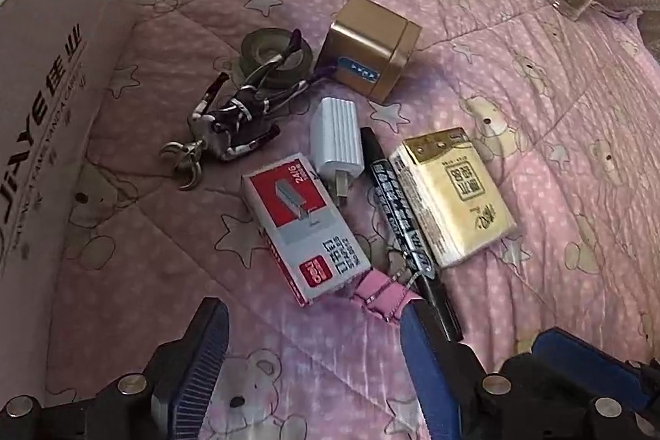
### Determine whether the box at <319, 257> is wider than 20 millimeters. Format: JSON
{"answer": true}

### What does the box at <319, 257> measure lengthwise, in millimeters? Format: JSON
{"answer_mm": 70}

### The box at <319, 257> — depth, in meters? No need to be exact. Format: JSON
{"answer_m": 0.19}

